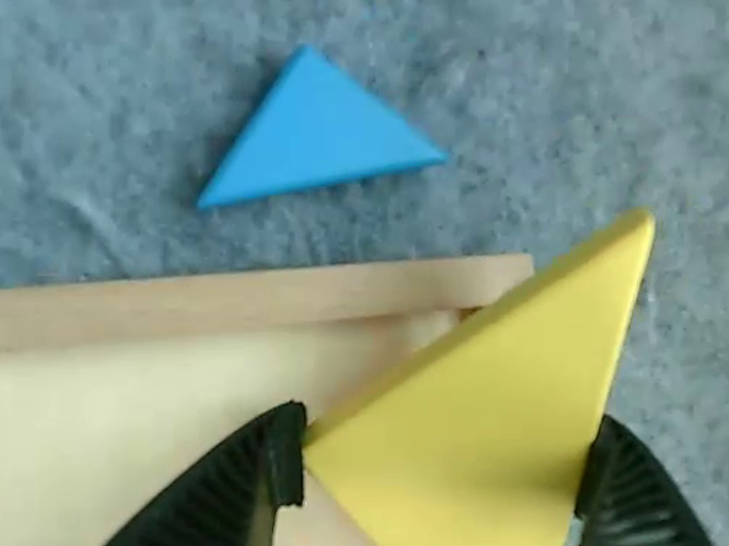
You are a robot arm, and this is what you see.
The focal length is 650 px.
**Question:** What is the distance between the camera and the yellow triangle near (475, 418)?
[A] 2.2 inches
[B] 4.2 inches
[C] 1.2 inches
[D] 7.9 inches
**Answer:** [B] 4.2 inches

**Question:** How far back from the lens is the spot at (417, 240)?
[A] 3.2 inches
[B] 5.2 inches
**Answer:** [B] 5.2 inches

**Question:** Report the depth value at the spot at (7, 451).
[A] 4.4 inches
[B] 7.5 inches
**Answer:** [A] 4.4 inches

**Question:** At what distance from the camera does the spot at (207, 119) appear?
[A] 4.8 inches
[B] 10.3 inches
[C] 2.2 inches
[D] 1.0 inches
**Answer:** [A] 4.8 inches

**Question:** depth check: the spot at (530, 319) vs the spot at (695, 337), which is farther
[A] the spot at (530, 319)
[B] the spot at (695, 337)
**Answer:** [B] the spot at (695, 337)

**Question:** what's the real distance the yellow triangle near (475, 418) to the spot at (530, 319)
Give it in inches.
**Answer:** 0.8 inches

